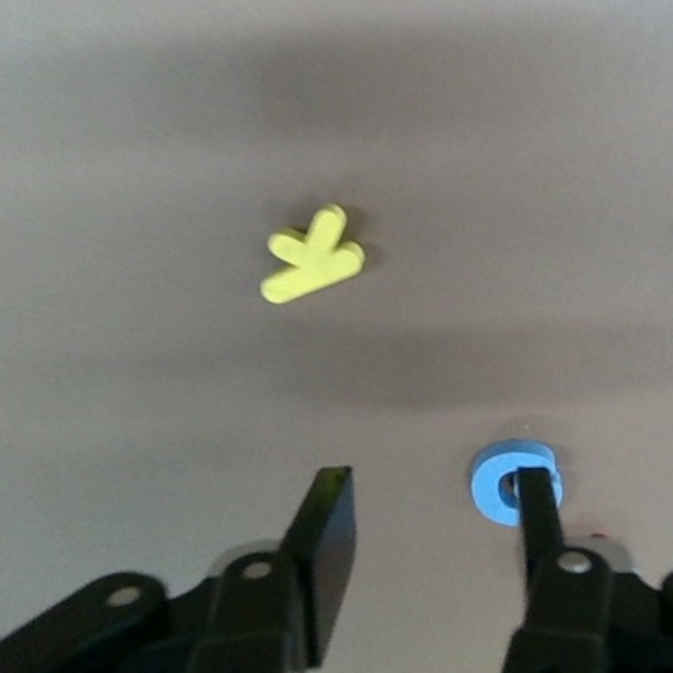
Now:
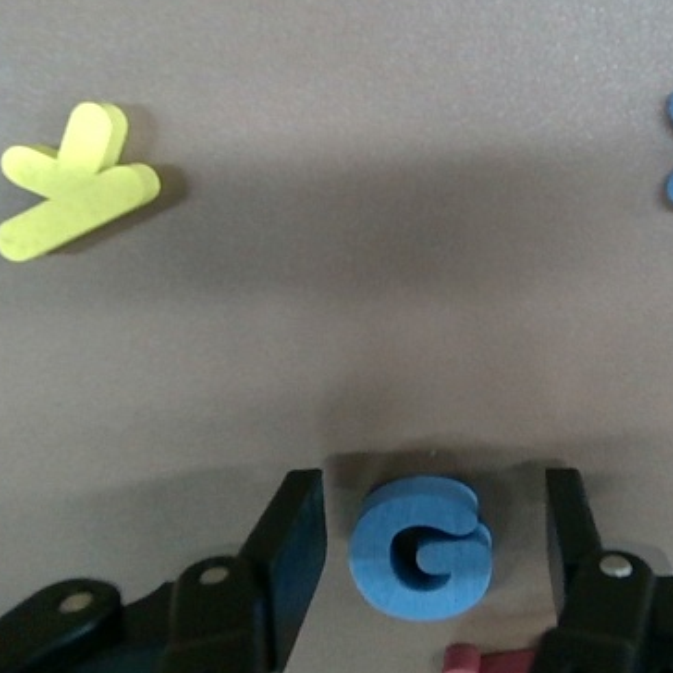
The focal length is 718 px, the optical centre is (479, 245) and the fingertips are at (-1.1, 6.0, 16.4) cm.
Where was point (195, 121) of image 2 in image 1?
[389, 216]
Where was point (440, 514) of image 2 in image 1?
[531, 463]
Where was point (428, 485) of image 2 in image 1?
[524, 446]
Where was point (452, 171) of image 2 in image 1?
[549, 256]
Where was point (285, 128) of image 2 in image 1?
[447, 224]
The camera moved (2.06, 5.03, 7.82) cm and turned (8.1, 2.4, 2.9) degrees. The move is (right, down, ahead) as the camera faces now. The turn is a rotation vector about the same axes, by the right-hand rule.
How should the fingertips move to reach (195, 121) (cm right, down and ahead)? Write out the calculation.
In image 1: (389, 216)
Lens distortion: small
Without the rotation = (389, 216) rotated by (-8.1, -2.4, -2.9) degrees = (359, 323)
Shift in y = 323 − 121 = 202 px
Pixels from centre = 323 − 245 = 78 px
Depth = (focal length × move down − pixels from centre × move ahead) ÷ shift = (718 × 5.03 − 78 × 7.82) ÷ 202 = (3611.54 − 609.96) ÷ 202 = 3001.58 ÷ 202 = 14.9 cm
Right of the camera = (x − centre x) × depth ÷ focal length = (195 − 479) × 14.9 ÷ 718 = -5.9 cm
Down from the camera = (y − centre y) × depth ÷ focal length = (121 − 245) × 14.9 ÷ 718 = -2.6 cm
Offset = (right, down, depth) − fingertips = (-5.9, -2.6, 14.9) − (-1.1, 6.0, 16.4) = (-4.8, -8.6, -1.5) cm
Would the fingertips close on that exact spot? no
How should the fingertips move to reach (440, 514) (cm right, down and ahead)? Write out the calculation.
In image 1: (531, 463)
Lens distortion: small
Without the rotation = (531, 463) rotated by (-8.1, -2.4, -2.9) degrees = (517, 577)
Shift in x = 517 − 440 = 77 px
Pixels from centre = 517 − 479 = 38 px
Depth = (focal length × move right − pixels from centre × move ahead) ÷ shift = (718 × 2.06 − 38 × 7.82) ÷ 77 = (1479.08 − 297.16) ÷ 77 = 1181.92 ÷ 77 = 15.3 cm
Right of the camera = (x − centre x) × depth ÷ focal length = (440 − 479) × 15.3 ÷ 718 = -0.8 cm
Down from the camera = (y − centre y) × depth ÷ focal length = (514 − 245) × 15.3 ÷ 718 = 5.7 cm
Offset = (right, down, depth) − fingertips = (-0.8, 5.7, 15.3) − (-1.1, 6.0, 16.4) = (0.3, -0.3, -1.1) cm
Would the fingertips close on that exact spot? yes
